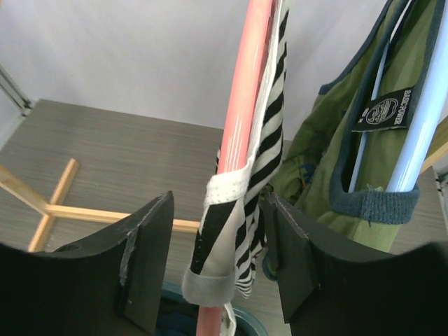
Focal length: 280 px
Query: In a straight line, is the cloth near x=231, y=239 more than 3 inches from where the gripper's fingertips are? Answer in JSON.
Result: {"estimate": false}
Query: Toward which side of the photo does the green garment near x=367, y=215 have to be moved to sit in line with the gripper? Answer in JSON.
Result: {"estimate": "left"}
